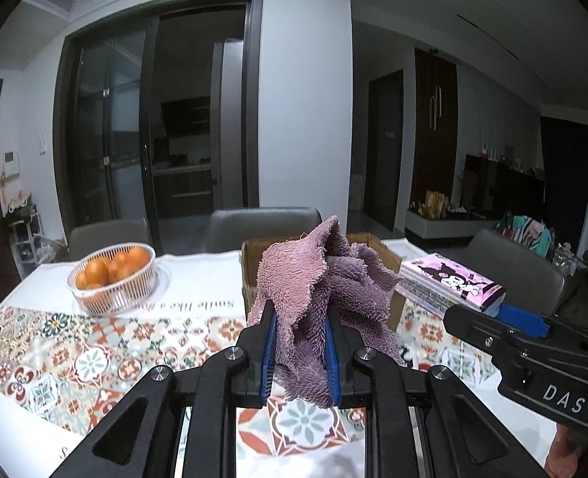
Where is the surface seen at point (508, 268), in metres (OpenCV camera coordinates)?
(0.573, 0.074, 0.471)

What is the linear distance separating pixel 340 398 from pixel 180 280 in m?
0.592

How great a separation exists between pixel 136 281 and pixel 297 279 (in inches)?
19.29

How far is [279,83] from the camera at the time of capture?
4.131 feet

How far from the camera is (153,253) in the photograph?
0.543 m

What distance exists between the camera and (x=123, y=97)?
1.162m

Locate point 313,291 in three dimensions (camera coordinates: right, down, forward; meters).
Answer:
(0.009, 0.024, 0.109)

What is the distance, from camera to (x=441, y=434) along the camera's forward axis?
0.042 meters

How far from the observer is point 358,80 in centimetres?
309.3

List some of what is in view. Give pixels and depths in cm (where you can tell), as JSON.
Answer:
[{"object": "crumpled purple towel", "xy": [325, 276]}, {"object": "tissue pack", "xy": [451, 279], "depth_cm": 13.5}, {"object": "open cardboard box", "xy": [375, 243]}]

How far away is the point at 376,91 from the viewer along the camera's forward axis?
2.957 m

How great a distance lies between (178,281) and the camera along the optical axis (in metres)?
0.565

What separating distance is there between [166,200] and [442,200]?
350.1 cm

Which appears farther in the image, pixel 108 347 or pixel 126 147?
pixel 126 147

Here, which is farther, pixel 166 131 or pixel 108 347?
pixel 166 131

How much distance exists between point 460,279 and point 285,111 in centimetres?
144.0

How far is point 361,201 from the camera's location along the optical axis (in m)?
3.791

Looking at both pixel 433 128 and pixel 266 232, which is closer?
pixel 266 232
